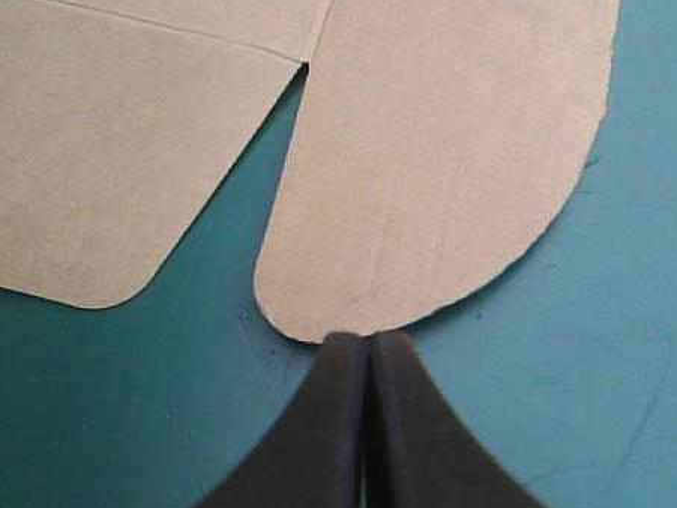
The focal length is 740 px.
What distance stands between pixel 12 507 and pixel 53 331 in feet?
0.16

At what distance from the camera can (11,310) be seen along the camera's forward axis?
22.7 centimetres

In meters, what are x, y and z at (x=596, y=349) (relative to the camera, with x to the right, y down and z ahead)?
(0.075, 0.028, 0.218)

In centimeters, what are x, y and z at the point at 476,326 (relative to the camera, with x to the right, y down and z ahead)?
(4.1, 2.1, 22.1)

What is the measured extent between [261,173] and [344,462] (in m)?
0.16

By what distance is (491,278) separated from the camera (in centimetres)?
22.3

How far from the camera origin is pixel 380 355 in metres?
0.11

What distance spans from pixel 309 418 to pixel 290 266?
0.14 meters

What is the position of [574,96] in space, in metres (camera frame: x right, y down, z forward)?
(0.078, -0.052, 0.240)

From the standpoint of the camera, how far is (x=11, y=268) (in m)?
0.23

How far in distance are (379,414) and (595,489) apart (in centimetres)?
13.7

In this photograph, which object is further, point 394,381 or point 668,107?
point 668,107

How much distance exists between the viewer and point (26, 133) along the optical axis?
24.1cm

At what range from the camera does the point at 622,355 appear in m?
0.22

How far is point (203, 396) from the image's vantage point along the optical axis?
0.715ft

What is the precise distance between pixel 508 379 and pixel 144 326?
0.11m

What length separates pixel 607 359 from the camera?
21.7 centimetres

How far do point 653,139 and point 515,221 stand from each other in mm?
56

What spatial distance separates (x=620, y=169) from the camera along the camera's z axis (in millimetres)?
234

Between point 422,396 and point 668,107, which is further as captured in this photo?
point 668,107
